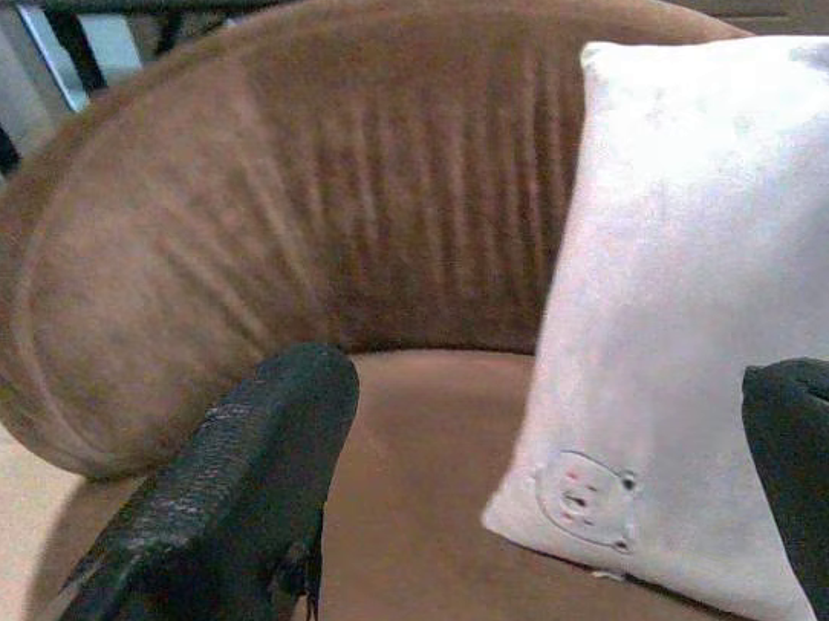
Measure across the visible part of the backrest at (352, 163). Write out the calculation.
Real size: about 38.5 cm
Endpoints: (304, 2), (407, 347)
Size in pixels = sqrt((407 - 304)^2 + (347 - 2)^2) = 360 px
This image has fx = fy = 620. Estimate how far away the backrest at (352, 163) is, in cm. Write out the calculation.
Depth = focal length * real size / size in pixels = 620 * 38.5 / 360 = 66.3 cm
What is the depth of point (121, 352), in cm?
56.7
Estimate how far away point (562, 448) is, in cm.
46.5
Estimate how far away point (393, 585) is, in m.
0.50
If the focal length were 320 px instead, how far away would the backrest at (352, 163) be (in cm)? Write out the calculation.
Depth = focal length * real size / size in pixels = 320 * 38.5 / 360 = 34.2 cm
